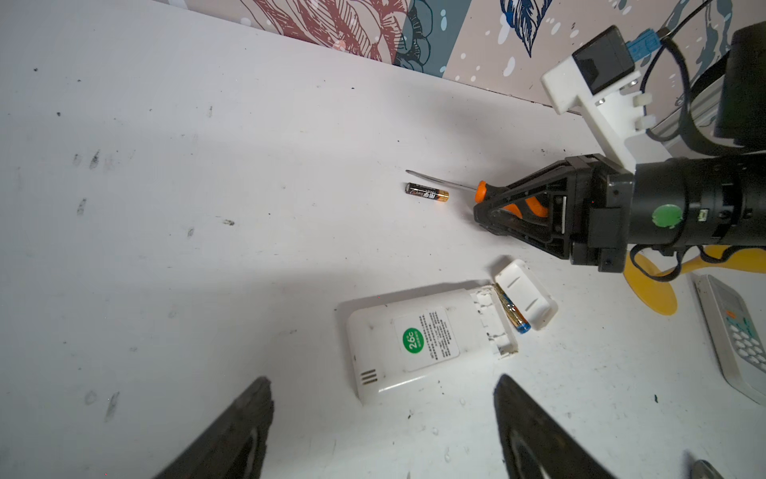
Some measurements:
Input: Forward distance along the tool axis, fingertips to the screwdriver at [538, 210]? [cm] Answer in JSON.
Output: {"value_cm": 14.8}
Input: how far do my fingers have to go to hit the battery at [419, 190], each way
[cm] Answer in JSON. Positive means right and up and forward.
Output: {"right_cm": 4.0, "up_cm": 0.4, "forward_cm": 19.3}
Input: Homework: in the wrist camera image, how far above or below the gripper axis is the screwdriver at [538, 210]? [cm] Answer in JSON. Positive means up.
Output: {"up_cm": 0.2}
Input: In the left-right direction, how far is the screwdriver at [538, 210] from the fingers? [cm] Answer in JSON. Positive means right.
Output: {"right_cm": 13.5}
